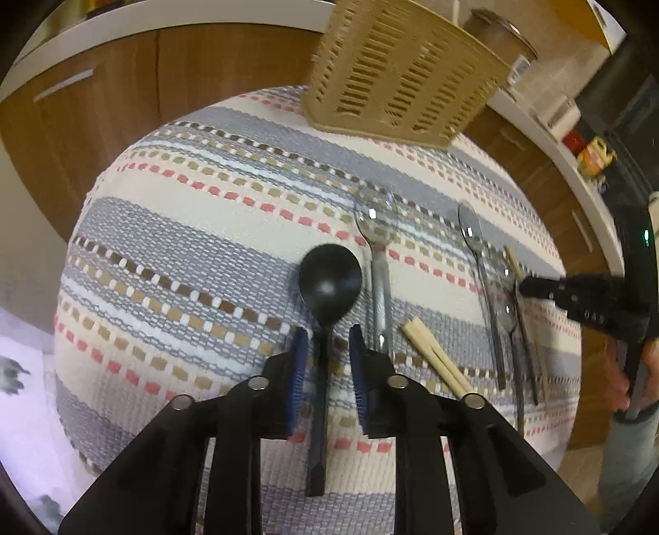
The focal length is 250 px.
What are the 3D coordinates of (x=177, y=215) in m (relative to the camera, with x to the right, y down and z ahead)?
(-0.096, -0.036, 0.136)

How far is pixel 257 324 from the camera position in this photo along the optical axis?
0.128 meters

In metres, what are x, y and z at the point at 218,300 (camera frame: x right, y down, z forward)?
(-0.059, 0.015, 0.126)

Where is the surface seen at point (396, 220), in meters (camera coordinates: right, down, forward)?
(0.052, -0.041, 0.189)

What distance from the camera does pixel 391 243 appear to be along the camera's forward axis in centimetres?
17.7

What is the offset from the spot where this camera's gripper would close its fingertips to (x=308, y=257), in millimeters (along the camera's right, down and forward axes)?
(-11, -43, 7)

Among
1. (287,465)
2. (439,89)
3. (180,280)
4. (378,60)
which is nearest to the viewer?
(287,465)

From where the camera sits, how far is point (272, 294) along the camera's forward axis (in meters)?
0.137

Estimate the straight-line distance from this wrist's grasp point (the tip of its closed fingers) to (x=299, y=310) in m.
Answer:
0.023

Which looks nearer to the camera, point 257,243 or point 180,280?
point 180,280

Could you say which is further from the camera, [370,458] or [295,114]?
[295,114]

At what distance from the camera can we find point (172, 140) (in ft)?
0.507

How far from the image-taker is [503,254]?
223mm

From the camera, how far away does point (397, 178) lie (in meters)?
0.211

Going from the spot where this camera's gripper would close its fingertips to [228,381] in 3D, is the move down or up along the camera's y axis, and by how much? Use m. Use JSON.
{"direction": "down", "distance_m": 0.020}

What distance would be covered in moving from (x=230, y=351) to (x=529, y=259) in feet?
1.084

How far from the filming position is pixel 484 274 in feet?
0.650

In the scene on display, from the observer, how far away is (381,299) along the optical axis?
14.9cm

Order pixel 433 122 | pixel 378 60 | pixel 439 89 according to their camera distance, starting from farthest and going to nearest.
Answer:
1. pixel 433 122
2. pixel 439 89
3. pixel 378 60

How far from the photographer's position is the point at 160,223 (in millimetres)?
130

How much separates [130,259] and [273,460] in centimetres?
13.7

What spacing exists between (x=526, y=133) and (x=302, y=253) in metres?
0.721

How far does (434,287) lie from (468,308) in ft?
0.124

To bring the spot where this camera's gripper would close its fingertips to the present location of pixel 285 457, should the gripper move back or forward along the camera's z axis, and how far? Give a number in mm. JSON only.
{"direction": "back", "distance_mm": 27}

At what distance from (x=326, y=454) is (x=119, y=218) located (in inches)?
7.40

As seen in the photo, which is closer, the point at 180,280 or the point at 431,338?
the point at 180,280

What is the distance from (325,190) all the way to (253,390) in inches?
5.70
